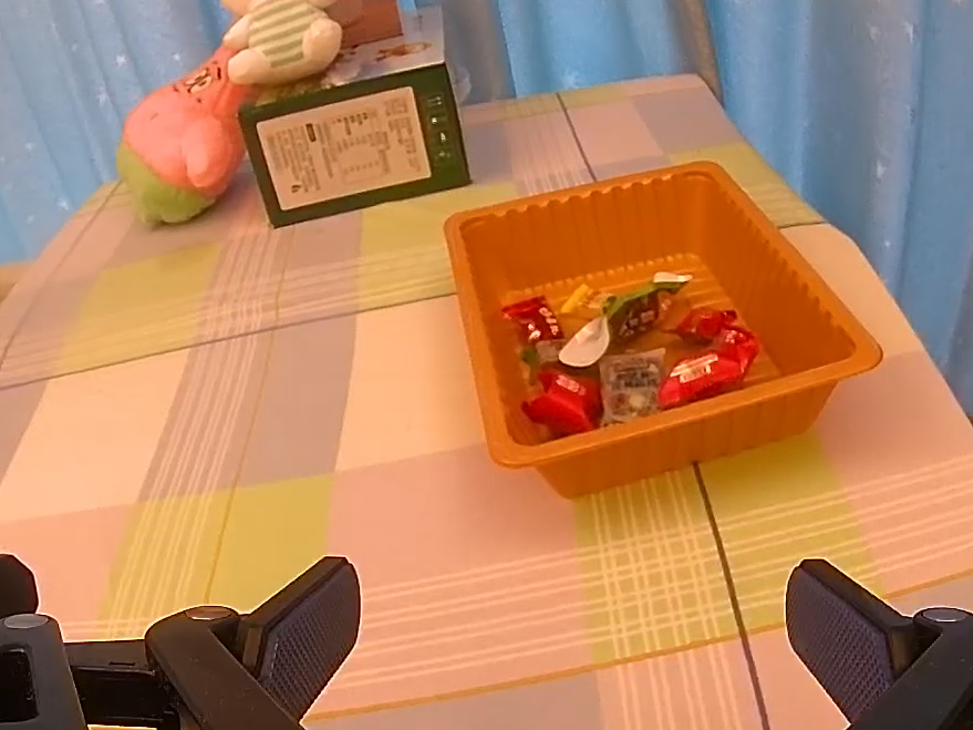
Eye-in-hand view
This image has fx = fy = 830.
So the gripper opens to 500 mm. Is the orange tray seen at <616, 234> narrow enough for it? yes
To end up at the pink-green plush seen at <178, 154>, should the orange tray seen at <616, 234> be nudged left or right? left
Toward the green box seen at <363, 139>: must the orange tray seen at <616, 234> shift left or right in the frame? left
